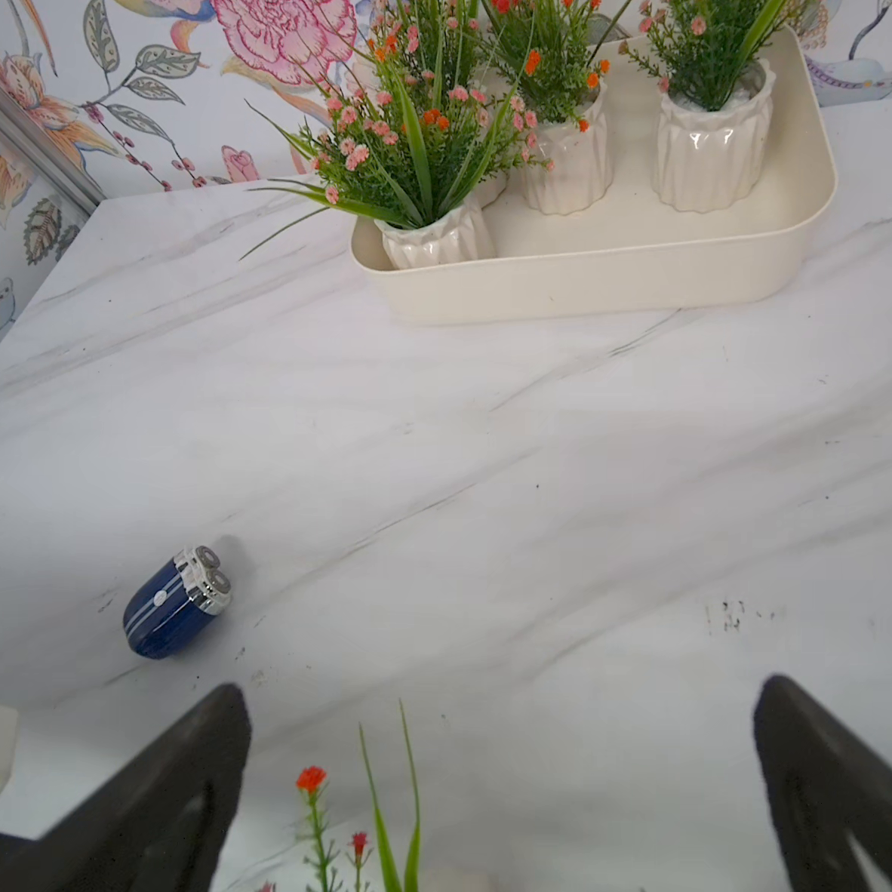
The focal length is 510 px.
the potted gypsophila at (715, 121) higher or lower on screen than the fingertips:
higher
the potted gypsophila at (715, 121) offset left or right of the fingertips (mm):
164 to the right
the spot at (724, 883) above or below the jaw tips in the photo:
below
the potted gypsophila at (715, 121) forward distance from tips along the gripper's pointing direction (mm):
381
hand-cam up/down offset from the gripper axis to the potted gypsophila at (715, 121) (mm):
115 up
